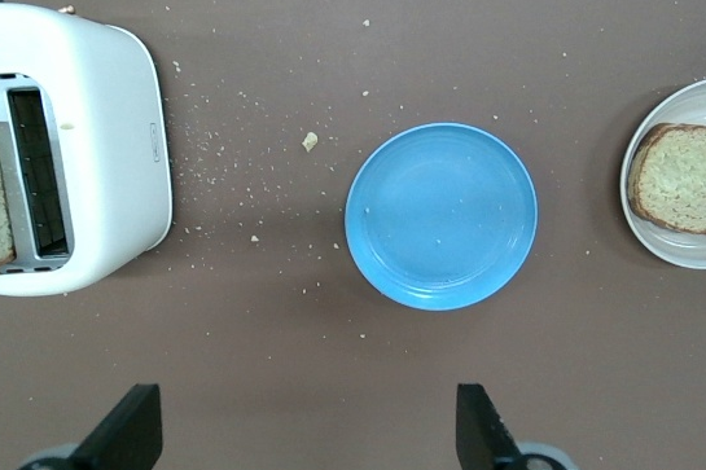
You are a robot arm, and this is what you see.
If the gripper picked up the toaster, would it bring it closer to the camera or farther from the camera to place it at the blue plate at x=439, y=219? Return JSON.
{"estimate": "farther"}
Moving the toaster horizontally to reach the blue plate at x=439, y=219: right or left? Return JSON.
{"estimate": "right"}
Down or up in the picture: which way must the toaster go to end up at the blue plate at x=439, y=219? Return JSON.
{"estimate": "down"}
